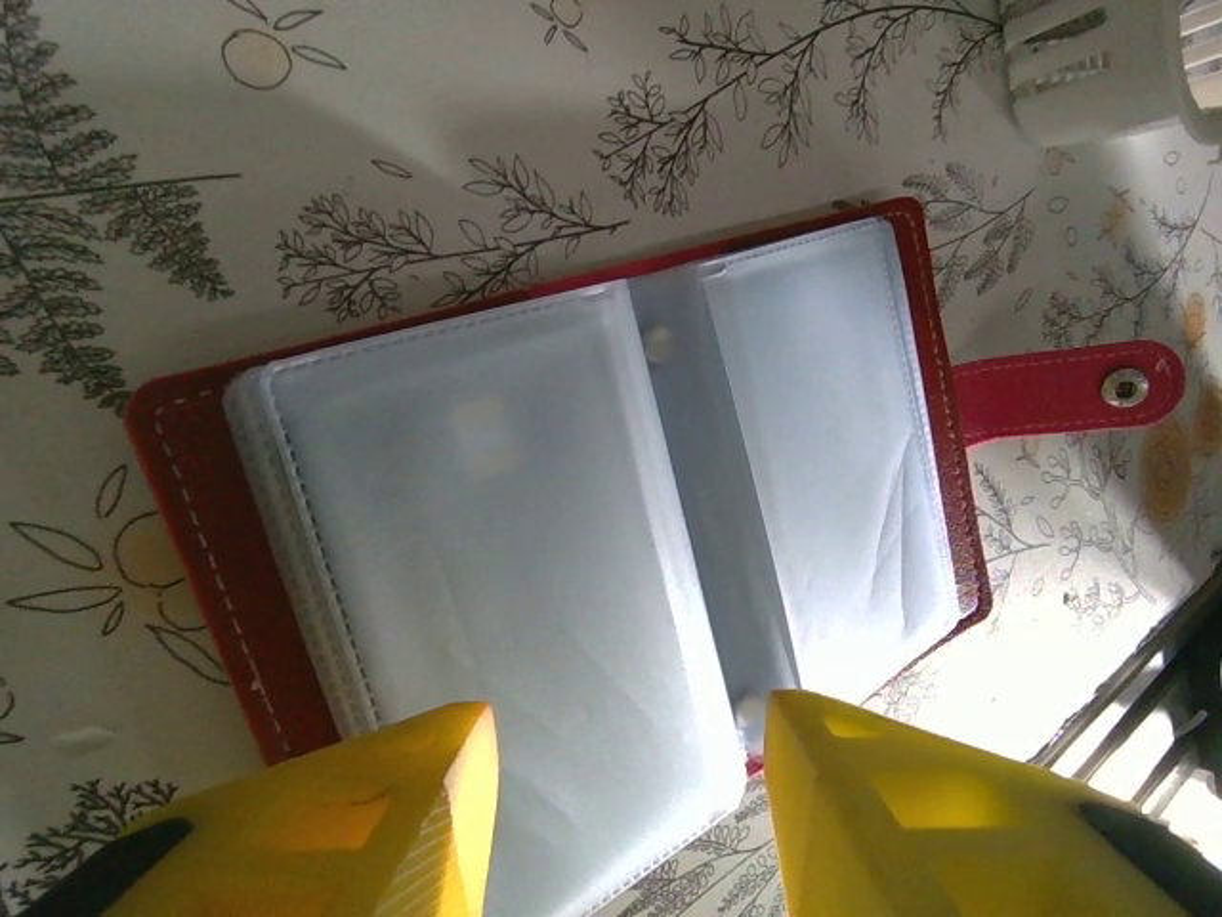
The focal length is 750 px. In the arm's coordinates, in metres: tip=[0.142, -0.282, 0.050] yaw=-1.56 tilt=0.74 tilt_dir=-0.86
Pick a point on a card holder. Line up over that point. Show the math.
Card holder: at (573, 574)
Going straight down, the gripper lands at: (549, 689)
Error right in the image ≈ 0.004 m
Error up in the image ≈ 0.017 m
Image right, in the arm's axes = (cos(yaw), sin(yaw)) = (cos(-1.56), sin(-1.56)) = (0.011, -1.000)
Image up, in the arm's axes = (-sin(yaw), cos(yaw)) = (1.000, 0.011)
Move = error right × image right + error up × image up = 0.004 × (0.011, -1.000) + 0.017 × (1.000, 0.011) = (0.017, -0.004) m
New position = tip + move = (0.142, -0.282) + (0.017, -0.004) = (0.159, -0.286) m
Length of the move = √(0.017² + (-0.004)²) = 0.017 m
Lined up to begin with (within 0.02 m)? 0.017 < 0.02, so yes
